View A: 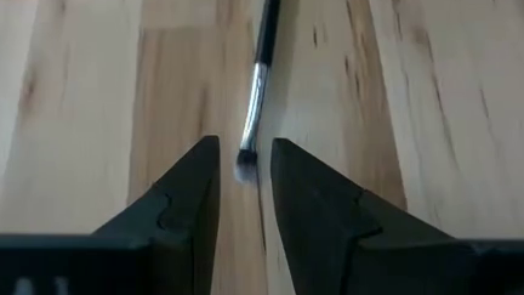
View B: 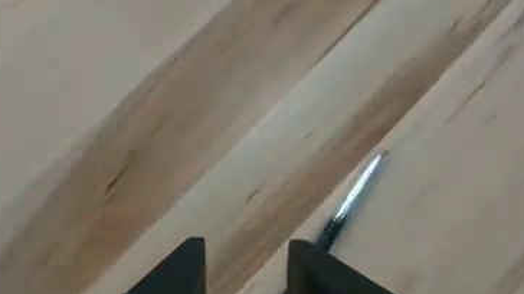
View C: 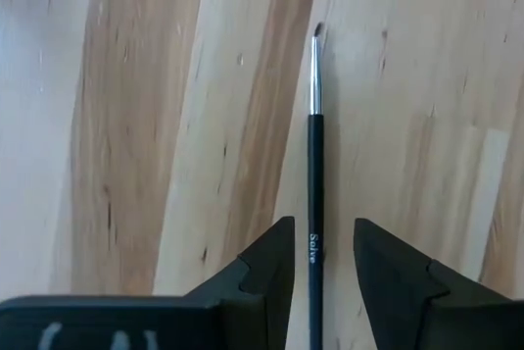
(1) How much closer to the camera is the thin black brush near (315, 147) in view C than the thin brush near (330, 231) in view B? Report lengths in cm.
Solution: 7.3 centimeters
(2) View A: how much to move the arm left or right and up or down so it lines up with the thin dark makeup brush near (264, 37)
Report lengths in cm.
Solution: right by 0.7 centimeters and up by 2.4 centimeters
